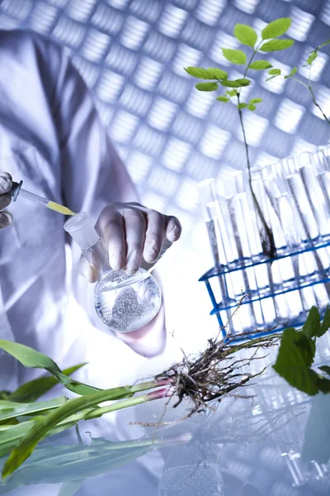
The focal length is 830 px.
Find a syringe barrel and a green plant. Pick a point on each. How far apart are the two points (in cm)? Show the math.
Syringe barrel: at (33, 197), depth ~ 83.7 cm
Green plant: at (244, 82), depth ~ 82.9 cm
Gap across the image ~ 24.2 cm
Depth gap = 83.7 - 82.9 = 0.8 cm
Total distance = sqrt(gap across the image**2 + depth gap**2) = sqrt(24.2**2 + 0.8**2) = 24.2 cm
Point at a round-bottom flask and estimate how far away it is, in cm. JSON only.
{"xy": [115, 284], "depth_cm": 78.6}
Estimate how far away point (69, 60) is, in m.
1.140
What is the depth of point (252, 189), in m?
0.872
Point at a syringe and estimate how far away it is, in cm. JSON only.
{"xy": [37, 199], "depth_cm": 83.2}
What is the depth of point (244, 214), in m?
0.875
